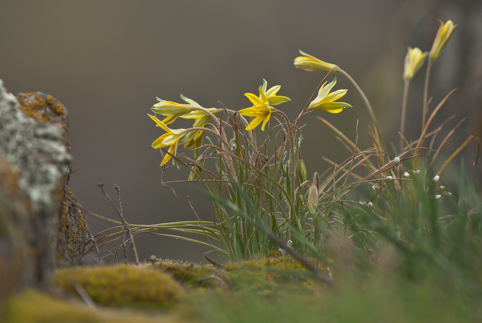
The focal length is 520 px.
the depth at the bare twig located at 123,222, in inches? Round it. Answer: Approximately 9 inches
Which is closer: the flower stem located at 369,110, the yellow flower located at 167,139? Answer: The yellow flower
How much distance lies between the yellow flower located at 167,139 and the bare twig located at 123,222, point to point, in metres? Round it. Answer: Approximately 0.05 metres
